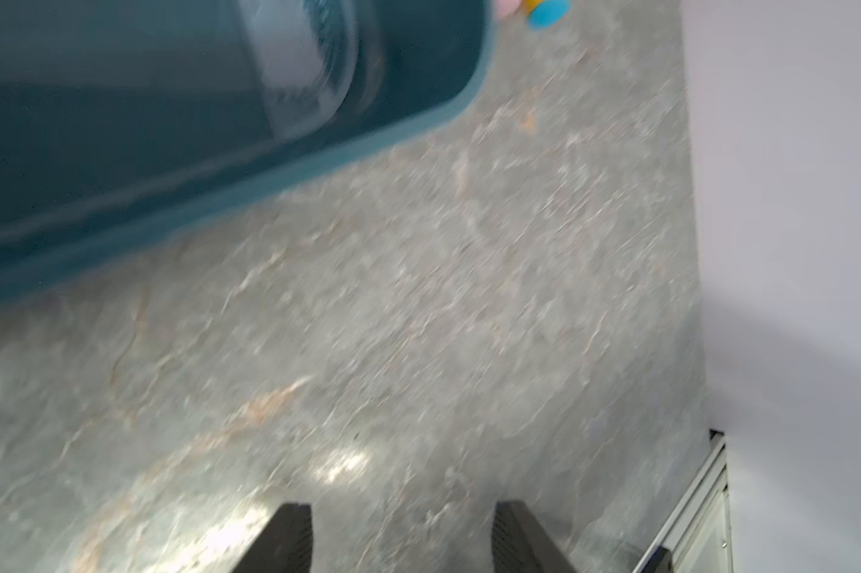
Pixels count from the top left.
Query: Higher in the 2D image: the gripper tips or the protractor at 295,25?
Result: the protractor at 295,25
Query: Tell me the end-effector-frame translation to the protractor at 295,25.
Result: left: 0.042 metres, then up: 0.104 metres, then forward: 0.142 metres
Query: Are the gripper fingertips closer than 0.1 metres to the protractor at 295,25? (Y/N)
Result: N
